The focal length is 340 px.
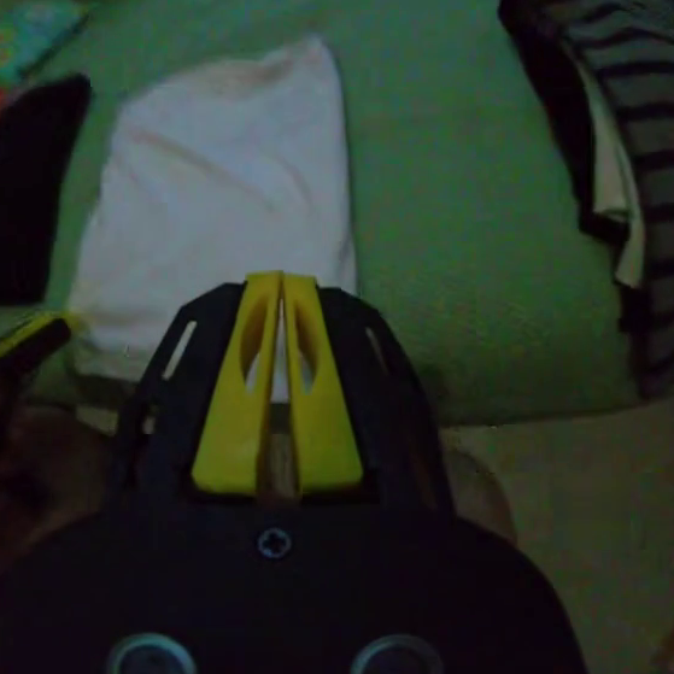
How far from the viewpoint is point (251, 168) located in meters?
0.364

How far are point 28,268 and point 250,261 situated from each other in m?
0.418

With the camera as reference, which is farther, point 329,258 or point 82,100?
point 82,100

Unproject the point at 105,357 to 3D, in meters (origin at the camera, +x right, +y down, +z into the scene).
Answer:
(-0.283, 0.033, 0.355)

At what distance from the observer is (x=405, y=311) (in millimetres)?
324

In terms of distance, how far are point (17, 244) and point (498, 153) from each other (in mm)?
739

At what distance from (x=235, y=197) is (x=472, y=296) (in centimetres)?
28.1

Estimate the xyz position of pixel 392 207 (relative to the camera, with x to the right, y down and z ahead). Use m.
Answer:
(0.062, -0.135, 0.343)

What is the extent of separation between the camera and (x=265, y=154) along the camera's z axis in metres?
0.366

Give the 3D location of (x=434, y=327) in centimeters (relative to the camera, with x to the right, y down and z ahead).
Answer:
(9.3, -0.8, 31.8)

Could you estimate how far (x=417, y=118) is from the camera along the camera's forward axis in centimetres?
36.2

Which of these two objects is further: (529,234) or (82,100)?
(82,100)

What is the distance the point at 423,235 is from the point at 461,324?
97 mm

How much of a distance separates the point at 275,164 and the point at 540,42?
410mm

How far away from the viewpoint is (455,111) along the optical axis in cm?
35.6

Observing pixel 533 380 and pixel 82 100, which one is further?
pixel 82 100

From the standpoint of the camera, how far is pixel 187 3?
0.557m

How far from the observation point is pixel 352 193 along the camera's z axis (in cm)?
35.3

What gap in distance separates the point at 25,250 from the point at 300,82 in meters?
0.527

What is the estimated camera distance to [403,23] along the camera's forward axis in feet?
1.335

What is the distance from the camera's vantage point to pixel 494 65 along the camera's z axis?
0.363 meters
